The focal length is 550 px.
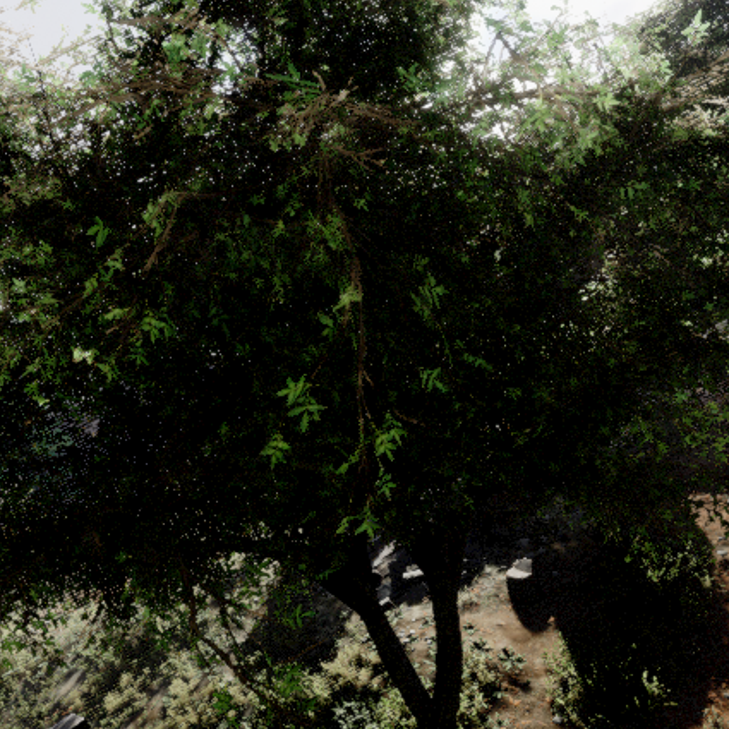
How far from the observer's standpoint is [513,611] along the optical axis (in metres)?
8.53

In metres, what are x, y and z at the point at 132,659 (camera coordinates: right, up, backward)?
(-4.65, -5.98, -10.63)

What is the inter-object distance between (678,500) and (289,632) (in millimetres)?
7485

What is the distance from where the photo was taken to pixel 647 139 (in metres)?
3.34

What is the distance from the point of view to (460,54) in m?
5.73

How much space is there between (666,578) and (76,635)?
12.2m

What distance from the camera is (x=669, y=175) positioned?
12.7 ft

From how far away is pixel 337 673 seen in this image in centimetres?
809

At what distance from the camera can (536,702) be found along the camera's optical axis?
265 inches

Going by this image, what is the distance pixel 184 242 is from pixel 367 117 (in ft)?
2.93

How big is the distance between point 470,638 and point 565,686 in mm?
1501

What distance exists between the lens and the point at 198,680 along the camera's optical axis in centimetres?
919

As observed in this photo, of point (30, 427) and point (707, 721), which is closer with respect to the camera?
point (30, 427)

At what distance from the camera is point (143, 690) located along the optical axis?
376 inches

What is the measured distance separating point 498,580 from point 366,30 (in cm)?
863

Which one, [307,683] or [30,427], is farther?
[307,683]

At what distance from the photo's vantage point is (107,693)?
985 cm

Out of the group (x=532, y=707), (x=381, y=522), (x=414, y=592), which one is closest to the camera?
(x=381, y=522)

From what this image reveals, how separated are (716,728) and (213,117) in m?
7.75

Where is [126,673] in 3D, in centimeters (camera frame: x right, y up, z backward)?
(-455, -595, -1007)

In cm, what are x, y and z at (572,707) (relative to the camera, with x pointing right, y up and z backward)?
(262, -433, -631)

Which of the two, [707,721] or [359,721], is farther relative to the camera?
[359,721]

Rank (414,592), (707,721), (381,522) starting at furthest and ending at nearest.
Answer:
1. (414,592)
2. (707,721)
3. (381,522)
